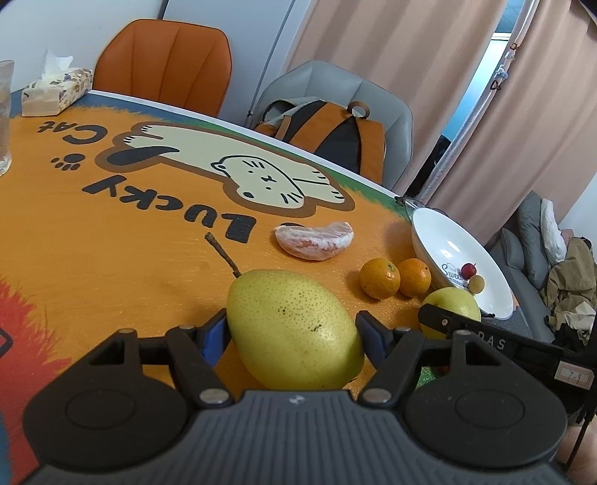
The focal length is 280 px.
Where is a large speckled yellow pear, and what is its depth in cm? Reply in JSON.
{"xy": [295, 335], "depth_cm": 11.1}
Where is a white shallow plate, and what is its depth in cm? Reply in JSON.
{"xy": [440, 241], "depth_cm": 38.7}
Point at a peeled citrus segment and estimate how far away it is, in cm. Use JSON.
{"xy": [308, 243], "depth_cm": 24.9}
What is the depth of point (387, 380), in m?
0.066
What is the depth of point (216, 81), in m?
0.772
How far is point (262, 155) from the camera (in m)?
0.391
